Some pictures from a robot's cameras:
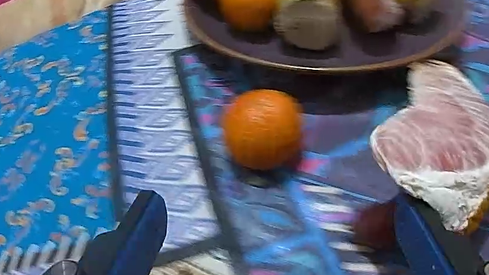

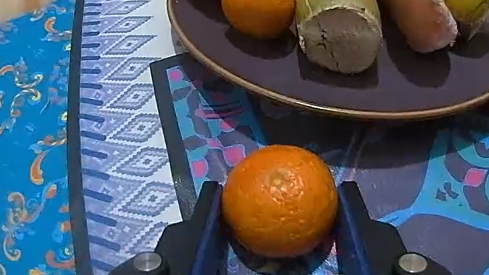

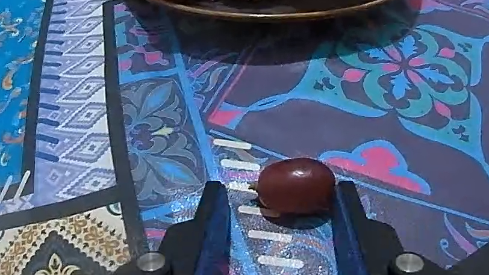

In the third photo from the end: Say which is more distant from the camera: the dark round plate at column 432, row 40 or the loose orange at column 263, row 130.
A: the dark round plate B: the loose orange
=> A
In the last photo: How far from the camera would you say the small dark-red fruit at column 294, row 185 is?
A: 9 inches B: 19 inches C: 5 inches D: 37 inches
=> C
